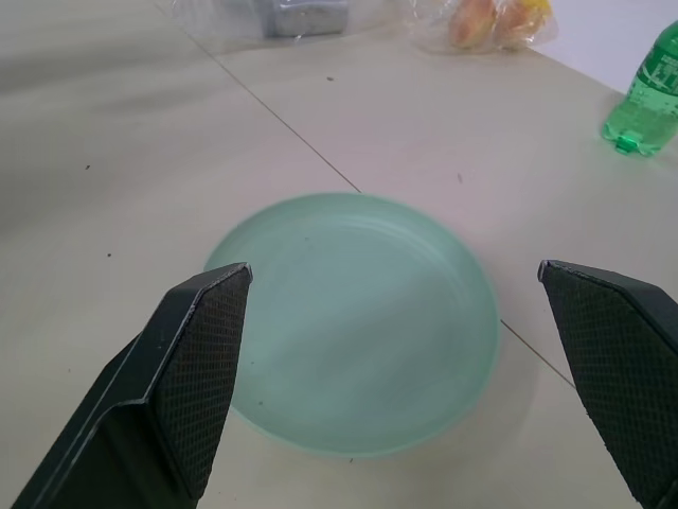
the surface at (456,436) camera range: 24 cm
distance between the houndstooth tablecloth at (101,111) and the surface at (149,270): Houndstooth tablecloth not found
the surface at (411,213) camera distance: 33 cm
